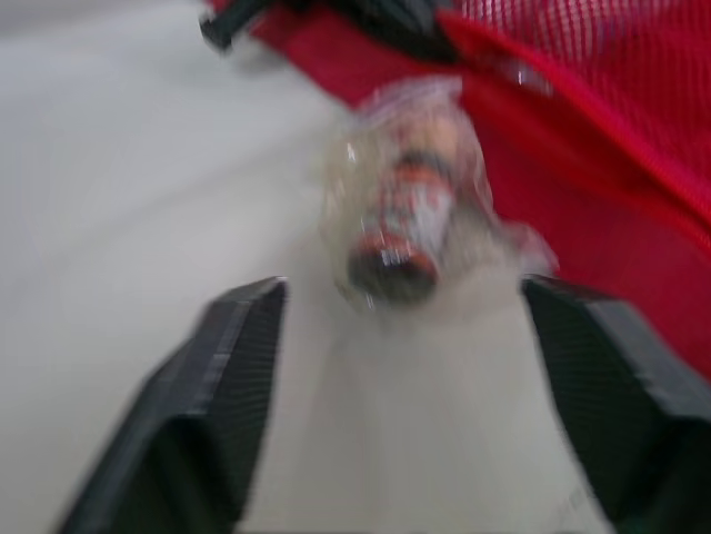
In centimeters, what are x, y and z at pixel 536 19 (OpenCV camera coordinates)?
(7.3, -10.0, 17.4)

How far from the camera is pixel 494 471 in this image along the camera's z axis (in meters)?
0.097

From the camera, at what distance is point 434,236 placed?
124 millimetres

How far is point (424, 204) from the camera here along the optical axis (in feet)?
0.414

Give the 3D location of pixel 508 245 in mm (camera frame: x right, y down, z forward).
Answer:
(49, -7, 138)

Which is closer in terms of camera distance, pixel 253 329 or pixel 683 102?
pixel 253 329

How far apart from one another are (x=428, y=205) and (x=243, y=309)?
70 millimetres

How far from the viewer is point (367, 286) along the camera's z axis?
0.125m

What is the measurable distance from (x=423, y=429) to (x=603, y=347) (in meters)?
0.055

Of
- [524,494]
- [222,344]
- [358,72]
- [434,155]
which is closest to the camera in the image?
[222,344]

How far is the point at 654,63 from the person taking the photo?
0.159m

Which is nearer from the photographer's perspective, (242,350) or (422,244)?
(242,350)

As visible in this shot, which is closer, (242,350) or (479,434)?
(242,350)

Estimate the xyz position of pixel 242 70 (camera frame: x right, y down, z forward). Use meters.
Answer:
(-0.049, -0.084, 0.187)

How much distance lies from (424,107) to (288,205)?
0.186ft

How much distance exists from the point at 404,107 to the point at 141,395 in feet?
0.401

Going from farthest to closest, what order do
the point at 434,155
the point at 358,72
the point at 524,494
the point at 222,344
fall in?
1. the point at 358,72
2. the point at 434,155
3. the point at 524,494
4. the point at 222,344

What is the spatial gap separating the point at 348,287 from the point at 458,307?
0.033 meters

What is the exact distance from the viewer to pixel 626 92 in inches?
6.23

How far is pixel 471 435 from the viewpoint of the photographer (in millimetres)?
105

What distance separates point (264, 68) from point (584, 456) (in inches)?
7.16

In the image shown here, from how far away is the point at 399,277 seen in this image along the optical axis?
0.121 meters

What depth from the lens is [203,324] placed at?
0.072m
